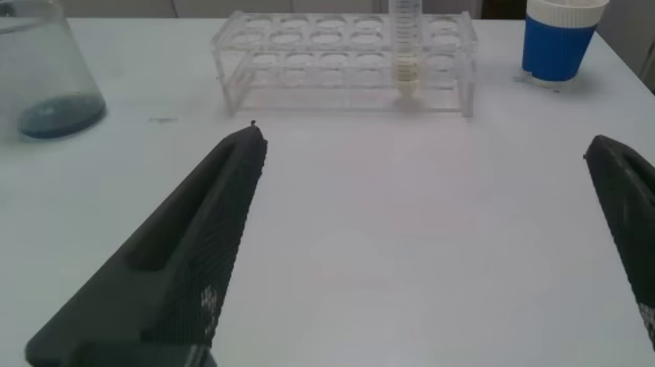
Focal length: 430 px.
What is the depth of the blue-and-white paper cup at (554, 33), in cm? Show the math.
Actual span ≈ 6.2 cm
Opposite edges: (525, 31), (591, 36)
Apparent span = √((591 − 525)² + (36 − 31)²) = 66 px
Distance from the camera = focal length × actual span / apparent span = 430 × 6.2 / 66 = 40.4 cm
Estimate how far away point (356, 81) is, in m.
0.399
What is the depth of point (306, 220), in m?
0.310
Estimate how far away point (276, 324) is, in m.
0.250
